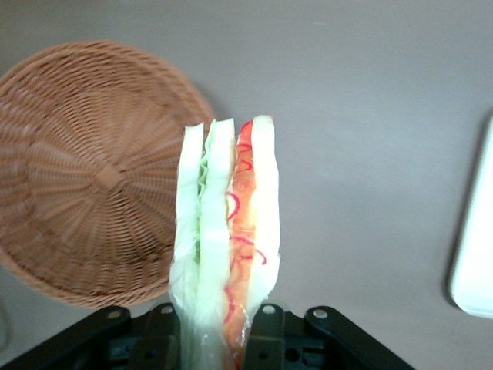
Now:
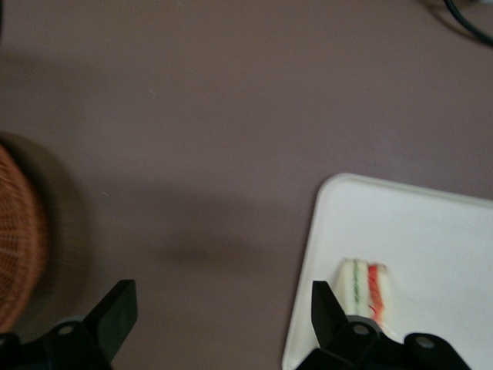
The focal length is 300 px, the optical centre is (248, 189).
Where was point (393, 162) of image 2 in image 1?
out of view
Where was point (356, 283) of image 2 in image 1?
out of view
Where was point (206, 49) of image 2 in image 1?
out of view
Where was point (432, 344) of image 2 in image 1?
on the gripper
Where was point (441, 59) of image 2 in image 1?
out of view
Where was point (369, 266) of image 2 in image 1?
out of view
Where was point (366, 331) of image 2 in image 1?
on the gripper
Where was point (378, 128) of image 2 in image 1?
out of view
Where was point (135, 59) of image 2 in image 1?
out of view
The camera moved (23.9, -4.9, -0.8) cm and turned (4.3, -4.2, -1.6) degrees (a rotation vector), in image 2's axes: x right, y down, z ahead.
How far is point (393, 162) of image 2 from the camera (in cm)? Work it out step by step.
Same point in image 1: out of view, so can't triangulate
Depth ≈ 34.8 cm
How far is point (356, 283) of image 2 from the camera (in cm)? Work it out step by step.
Same point in image 1: out of view, so can't triangulate
Depth ≈ 34.4 cm
